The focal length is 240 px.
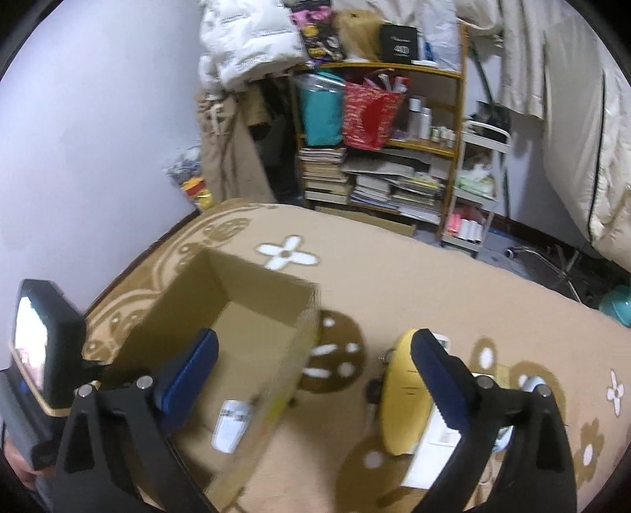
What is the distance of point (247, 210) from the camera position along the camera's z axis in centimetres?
55.9

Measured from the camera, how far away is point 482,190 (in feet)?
2.477

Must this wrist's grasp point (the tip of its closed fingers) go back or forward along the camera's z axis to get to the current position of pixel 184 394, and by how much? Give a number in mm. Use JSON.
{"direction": "back", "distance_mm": 58}

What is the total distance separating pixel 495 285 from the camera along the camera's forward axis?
324mm

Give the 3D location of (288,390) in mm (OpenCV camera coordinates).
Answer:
(-26, 128, 218)

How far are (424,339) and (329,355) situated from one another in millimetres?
200

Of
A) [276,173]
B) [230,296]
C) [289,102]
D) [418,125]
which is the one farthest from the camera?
[276,173]

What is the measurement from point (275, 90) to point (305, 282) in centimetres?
113.6

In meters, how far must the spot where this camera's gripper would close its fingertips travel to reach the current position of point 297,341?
0.073

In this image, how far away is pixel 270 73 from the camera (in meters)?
0.731

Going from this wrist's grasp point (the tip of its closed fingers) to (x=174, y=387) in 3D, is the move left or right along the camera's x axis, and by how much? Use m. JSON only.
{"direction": "left", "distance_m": 0.050}

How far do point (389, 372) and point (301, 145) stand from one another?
39.87 inches

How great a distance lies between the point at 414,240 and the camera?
420 mm

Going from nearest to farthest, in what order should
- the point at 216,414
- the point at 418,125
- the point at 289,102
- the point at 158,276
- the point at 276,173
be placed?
the point at 216,414 → the point at 158,276 → the point at 418,125 → the point at 289,102 → the point at 276,173

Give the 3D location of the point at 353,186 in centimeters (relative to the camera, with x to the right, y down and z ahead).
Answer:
(18.8, -35.8, 109.5)

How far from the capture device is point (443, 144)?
804 millimetres

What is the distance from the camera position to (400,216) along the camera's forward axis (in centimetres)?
107.5

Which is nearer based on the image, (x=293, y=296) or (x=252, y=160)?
(x=293, y=296)

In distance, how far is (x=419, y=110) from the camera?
0.764m

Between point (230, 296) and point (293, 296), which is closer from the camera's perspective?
point (293, 296)

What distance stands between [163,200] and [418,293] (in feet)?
4.152

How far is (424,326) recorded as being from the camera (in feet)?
0.956

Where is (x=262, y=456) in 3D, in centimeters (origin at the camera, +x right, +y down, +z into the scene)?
(-5.5, 20.7, 19.5)

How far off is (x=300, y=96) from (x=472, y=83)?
2.592ft

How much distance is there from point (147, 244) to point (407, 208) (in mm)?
1325

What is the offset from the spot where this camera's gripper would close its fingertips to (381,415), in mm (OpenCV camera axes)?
(68, 121, 79)

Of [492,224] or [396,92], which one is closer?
[396,92]
